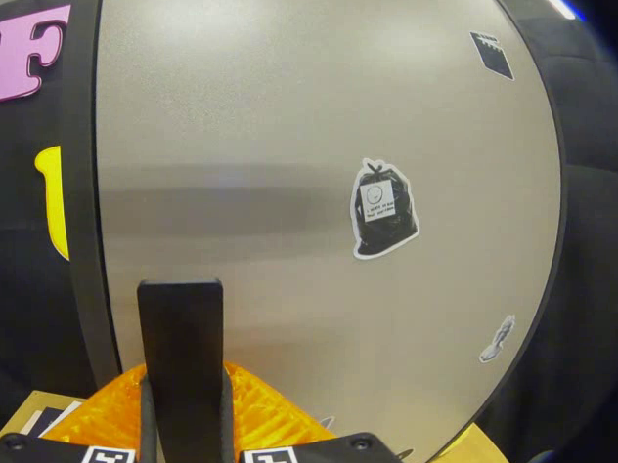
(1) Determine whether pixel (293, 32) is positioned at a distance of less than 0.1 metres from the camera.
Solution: No
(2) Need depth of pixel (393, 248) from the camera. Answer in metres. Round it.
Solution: About 0.19 metres.
